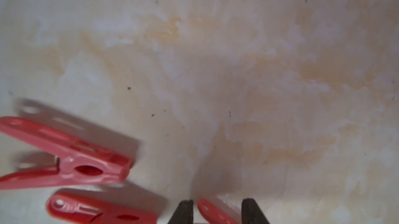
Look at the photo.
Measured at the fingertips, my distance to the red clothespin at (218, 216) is 0.010 m.
